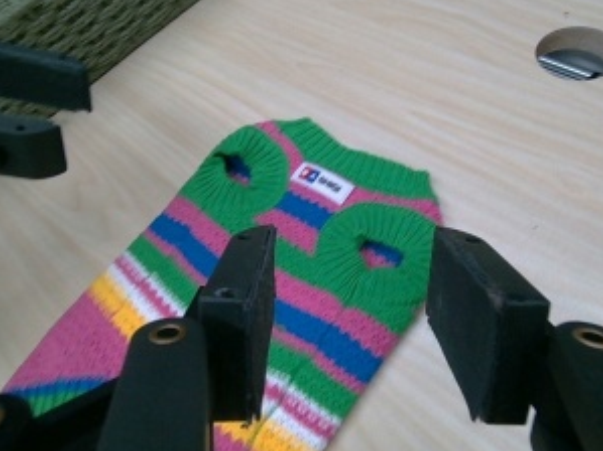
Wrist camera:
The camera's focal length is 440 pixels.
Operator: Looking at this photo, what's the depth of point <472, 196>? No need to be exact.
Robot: Close to 24 centimetres.
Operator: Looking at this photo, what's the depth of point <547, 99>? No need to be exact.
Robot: Close to 26 centimetres.
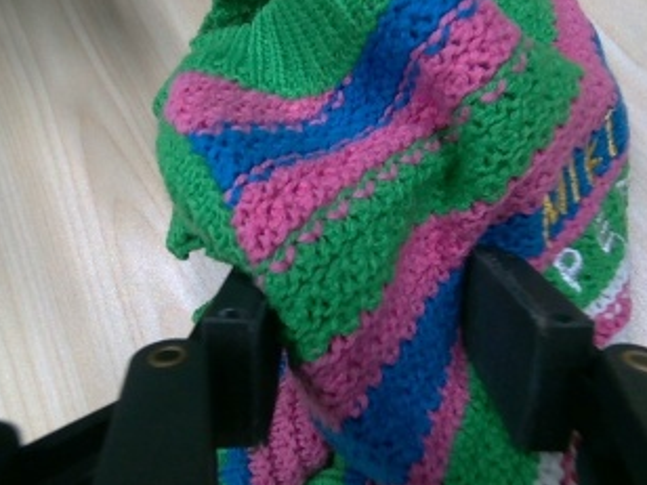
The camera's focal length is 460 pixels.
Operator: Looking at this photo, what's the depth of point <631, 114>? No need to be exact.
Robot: Close to 13 centimetres.
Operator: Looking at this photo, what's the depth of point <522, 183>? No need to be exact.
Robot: Close to 8 centimetres.
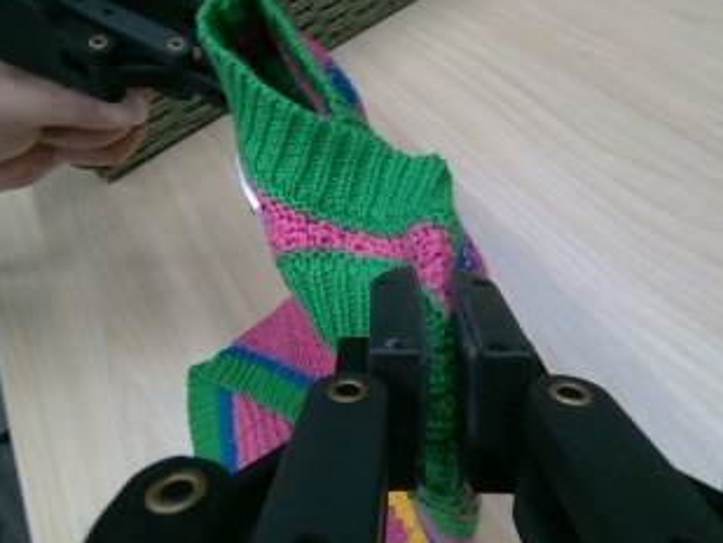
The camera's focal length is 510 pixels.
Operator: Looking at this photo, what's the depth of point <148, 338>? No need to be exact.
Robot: Close to 30 centimetres.
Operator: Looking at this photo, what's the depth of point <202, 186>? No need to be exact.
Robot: Close to 36 centimetres.
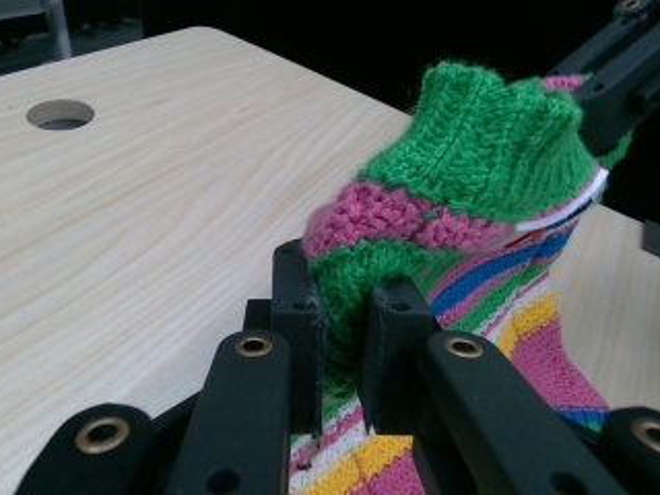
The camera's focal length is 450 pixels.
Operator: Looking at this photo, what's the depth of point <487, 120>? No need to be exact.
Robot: Close to 9 centimetres.
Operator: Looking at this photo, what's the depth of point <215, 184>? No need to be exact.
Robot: Close to 32 centimetres.
